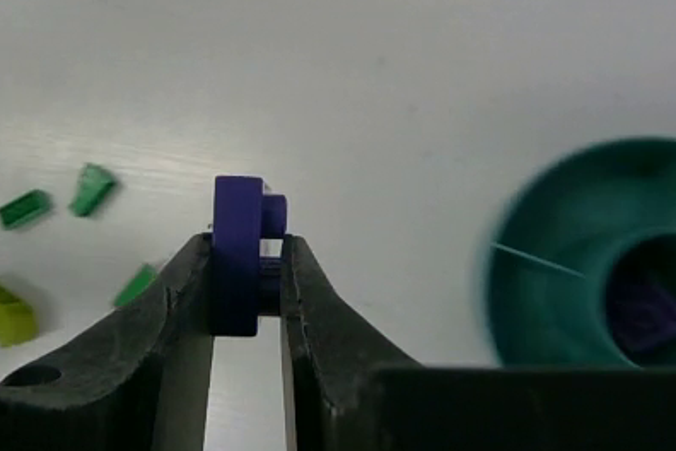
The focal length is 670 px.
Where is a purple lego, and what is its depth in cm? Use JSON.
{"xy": [646, 318], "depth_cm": 30.8}
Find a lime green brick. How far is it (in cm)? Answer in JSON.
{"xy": [2, 315], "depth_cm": 41.9}
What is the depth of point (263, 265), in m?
0.121
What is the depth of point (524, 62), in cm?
41.2
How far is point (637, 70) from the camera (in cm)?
40.0
